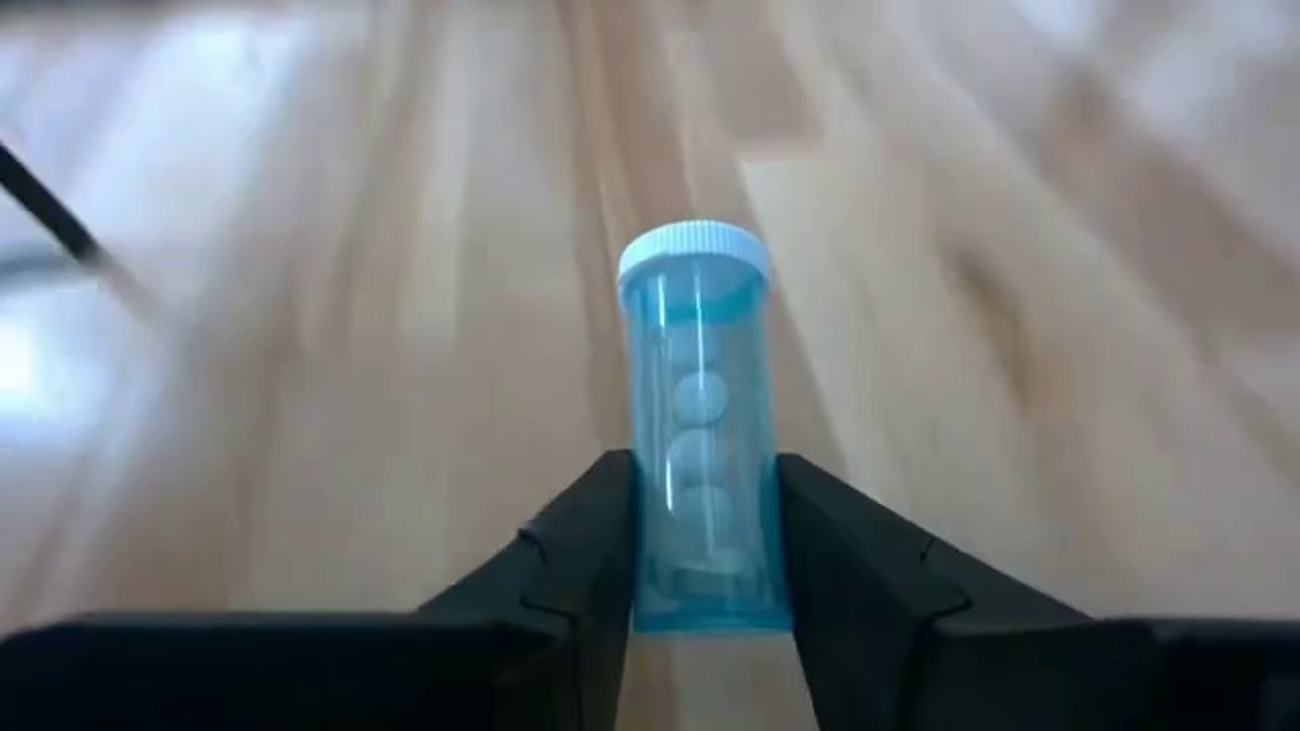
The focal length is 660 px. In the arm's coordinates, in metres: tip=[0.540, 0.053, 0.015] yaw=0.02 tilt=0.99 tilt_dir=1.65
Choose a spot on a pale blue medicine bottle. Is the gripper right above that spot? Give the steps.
Pale blue medicine bottle: at (699, 407)
Where the gripper would land: (715, 485)
Gap right in the image ≈ -0.001 m
Gap up in the image ≈ 0.005 m
Image right, in the arm's axes = (cos(yaw), sin(yaw)) = (cos(0.02), sin(0.02)) = (1.000, 0.020)
Image up, in the arm's axes = (-sin(yaw), cos(yaw)) = (-0.020, 1.000)
Move = gap right · image right + gap up · image up = -0.001 · (1.000, 0.020) + 0.005 · (-0.020, 1.000) = (-0.001, 0.005) m
Target = tip + move = (0.540, 0.053) + (-0.001, 0.005) = (0.539, 0.058) m
Length of the move = √((-0.001)² + 0.005²) = 0.005 m
Lined up (within 0.02 m)? 0.005 < 0.02, so yes
